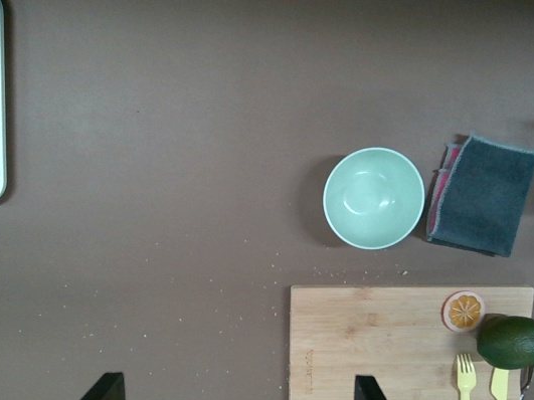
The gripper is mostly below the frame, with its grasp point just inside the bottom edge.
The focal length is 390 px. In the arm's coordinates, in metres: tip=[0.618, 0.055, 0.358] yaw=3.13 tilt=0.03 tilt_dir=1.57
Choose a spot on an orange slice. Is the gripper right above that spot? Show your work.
Orange slice: at (464, 309)
Where the gripper would land: (258, 248)
Gap right in the picture ≈ 0.274 m
Gap up in the picture ≈ -0.084 m
Picture right, in the arm's axes = (cos(yaw), sin(yaw)) = (cos(3.13), sin(3.13)) = (-1.000, 0.012)
Picture up, in the arm's axes = (-sin(yaw), cos(yaw)) = (-0.012, -1.000)
Move = gap right × picture right + gap up × picture up = 0.274 × (-1.000, 0.012) + (-0.084) × (-0.012, -1.000) = (-0.273, 0.087) m
Target = tip + move = (0.618, 0.055) + (-0.273, 0.087) = (0.345, 0.142) m
Distance to move = √((-0.273)² + 0.087²) = 0.287 m
Lined up (within 0.02 m)? 0.287 ≥ 0.02, so no
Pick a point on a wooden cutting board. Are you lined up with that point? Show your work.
Wooden cutting board: at (385, 334)
Where the gripper would land: (258, 248)
Gap right in the picture ≈ 0.171 m
Gap up in the picture ≈ -0.119 m
Picture right, in the arm's axes = (cos(yaw), sin(yaw)) = (cos(3.13), sin(3.13)) = (-1.000, 0.012)
Picture up, in the arm's axes = (-sin(yaw), cos(yaw)) = (-0.012, -1.000)
Move = gap right × picture right + gap up × picture up = 0.171 × (-1.000, 0.012) + (-0.119) × (-0.012, -1.000) = (-0.170, 0.121) m
Target = tip + move = (0.618, 0.055) + (-0.170, 0.121) = (0.448, 0.176) m
Distance to move = √((-0.170)² + 0.121²) = 0.209 m
Lined up (within 0.02 m)? 0.209 ≥ 0.02, so no
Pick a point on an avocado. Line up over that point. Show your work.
Avocado: at (511, 342)
Where the gripper would land: (258, 248)
Gap right in the picture ≈ 0.309 m
Gap up in the picture ≈ -0.110 m
Picture right, in the arm's axes = (cos(yaw), sin(yaw)) = (cos(3.13), sin(3.13)) = (-1.000, 0.012)
Picture up, in the arm's axes = (-sin(yaw), cos(yaw)) = (-0.012, -1.000)
Move = gap right × picture right + gap up × picture up = 0.309 × (-1.000, 0.012) + (-0.110) × (-0.012, -1.000) = (-0.308, 0.114) m
Target = tip + move = (0.618, 0.055) + (-0.308, 0.114) = (0.310, 0.169) m
Distance to move = √((-0.308)² + 0.114²) = 0.328 m
Lined up before moving (within 0.02 m)? 0.328 ≥ 0.02, so no
